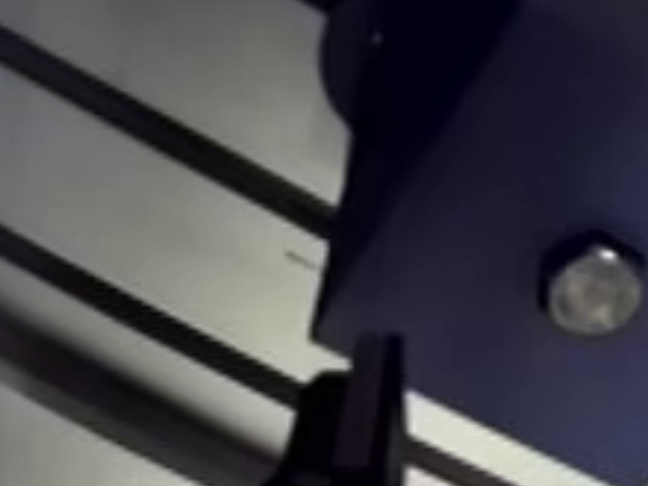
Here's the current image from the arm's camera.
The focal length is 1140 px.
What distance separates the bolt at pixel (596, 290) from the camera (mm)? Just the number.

188

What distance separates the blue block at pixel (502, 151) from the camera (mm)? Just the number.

182

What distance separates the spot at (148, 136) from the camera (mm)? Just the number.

271

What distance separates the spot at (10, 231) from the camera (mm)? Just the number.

294

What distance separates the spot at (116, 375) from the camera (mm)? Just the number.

306

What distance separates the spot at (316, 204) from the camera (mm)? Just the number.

277

